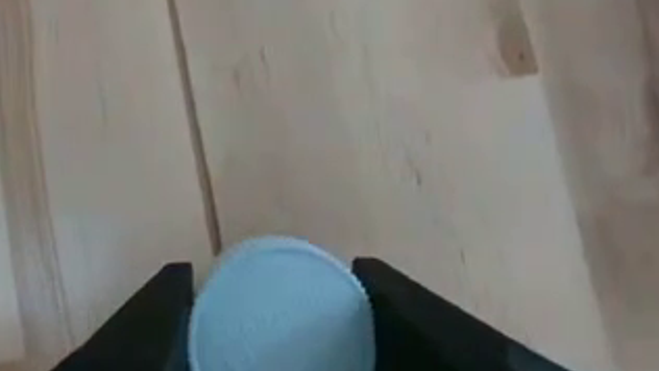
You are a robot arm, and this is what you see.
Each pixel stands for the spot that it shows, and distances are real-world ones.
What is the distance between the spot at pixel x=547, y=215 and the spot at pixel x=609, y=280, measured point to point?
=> 2.1cm
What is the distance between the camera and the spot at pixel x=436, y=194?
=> 16.4cm
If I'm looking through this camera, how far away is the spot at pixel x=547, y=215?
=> 17.0cm
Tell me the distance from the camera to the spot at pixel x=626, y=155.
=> 17.8cm
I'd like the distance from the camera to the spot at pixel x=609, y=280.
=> 17.2cm
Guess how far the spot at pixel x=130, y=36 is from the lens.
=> 15.2cm
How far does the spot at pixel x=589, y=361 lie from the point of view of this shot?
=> 16.7cm
